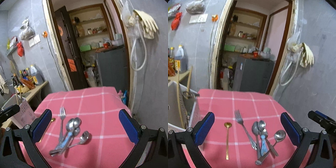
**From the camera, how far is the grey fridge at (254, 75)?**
Approximately 1191 mm

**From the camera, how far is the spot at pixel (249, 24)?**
Approximately 1540 mm

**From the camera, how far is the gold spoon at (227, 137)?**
Approximately 208 mm

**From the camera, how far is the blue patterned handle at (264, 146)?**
Approximately 194 mm

